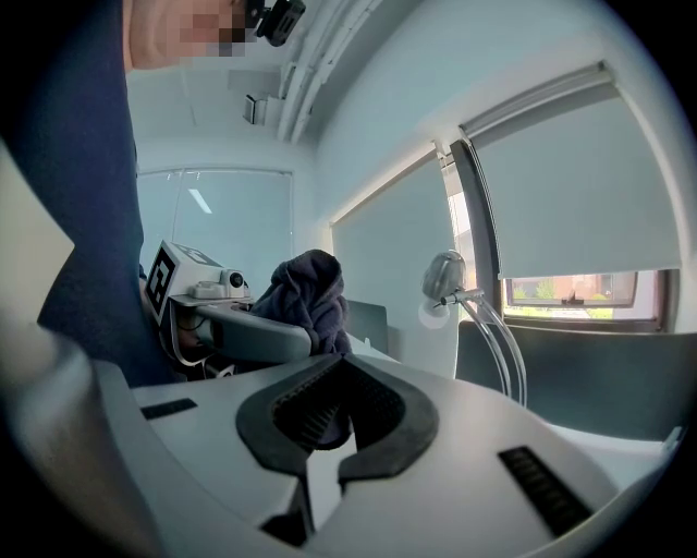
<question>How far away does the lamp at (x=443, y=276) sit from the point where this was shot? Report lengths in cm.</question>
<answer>18.5 cm</answer>
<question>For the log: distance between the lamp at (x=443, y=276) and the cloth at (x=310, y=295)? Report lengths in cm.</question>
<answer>15.8 cm</answer>
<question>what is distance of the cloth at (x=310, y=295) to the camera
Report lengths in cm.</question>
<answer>12.3 cm</answer>
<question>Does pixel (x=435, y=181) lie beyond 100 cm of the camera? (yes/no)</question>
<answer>no</answer>
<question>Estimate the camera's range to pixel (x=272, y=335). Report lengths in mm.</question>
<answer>101 mm</answer>
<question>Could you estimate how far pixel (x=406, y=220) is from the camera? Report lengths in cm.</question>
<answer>83.1 cm</answer>
